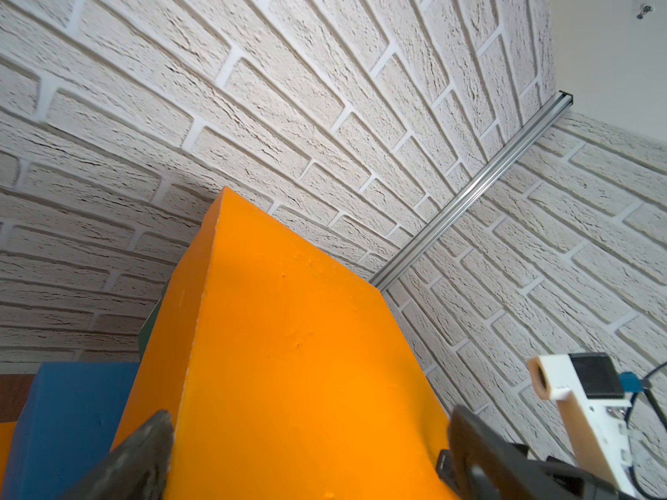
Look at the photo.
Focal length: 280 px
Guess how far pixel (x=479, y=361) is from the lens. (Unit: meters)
0.625 meters
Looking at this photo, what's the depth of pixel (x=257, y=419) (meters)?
0.132 meters
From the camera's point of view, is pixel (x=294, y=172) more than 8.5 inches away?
yes
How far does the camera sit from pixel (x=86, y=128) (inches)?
12.2 inches
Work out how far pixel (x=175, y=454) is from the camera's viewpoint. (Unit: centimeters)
10.0 centimeters
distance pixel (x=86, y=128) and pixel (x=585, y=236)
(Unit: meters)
0.825 meters
